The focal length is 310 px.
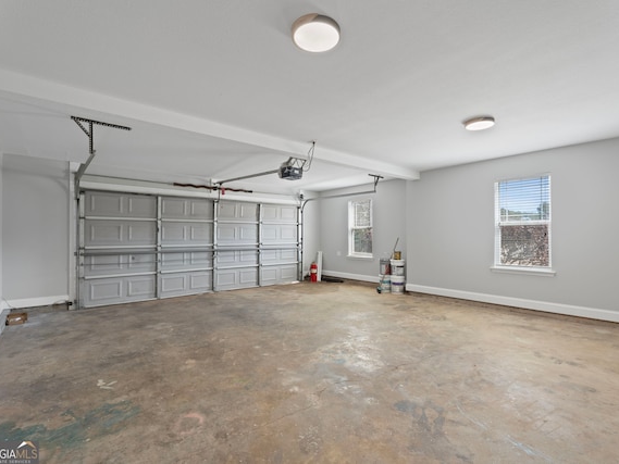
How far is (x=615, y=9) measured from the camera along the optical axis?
70.9 inches

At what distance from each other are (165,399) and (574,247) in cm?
549

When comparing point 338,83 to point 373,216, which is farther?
point 373,216

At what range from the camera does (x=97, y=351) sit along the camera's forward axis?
349 centimetres

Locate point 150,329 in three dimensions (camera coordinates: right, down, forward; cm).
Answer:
(-214, 132, 428)

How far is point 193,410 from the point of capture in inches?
89.5

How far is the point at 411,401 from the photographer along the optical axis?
7.67ft

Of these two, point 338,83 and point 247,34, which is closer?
point 247,34

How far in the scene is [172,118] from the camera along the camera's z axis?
3.42 meters

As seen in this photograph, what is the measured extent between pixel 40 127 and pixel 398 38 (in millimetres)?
4178

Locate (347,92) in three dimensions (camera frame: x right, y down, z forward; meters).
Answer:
(0.37, -1.32, 2.94)

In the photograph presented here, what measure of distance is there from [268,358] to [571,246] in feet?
15.1

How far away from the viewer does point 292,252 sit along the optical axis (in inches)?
339

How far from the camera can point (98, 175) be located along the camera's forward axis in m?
5.92

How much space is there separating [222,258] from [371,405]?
5.66 m

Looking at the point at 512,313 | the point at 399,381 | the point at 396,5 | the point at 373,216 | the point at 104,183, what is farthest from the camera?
the point at 373,216

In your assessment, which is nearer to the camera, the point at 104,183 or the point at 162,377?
the point at 162,377

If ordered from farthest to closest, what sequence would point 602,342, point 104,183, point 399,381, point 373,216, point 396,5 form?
point 373,216 → point 104,183 → point 602,342 → point 399,381 → point 396,5

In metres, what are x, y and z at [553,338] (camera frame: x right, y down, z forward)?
(2.93, 1.28, 3.65)

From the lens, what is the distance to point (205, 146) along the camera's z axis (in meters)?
4.55

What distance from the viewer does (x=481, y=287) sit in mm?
5475

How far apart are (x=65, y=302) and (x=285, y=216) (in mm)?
4911

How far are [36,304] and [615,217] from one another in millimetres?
8872
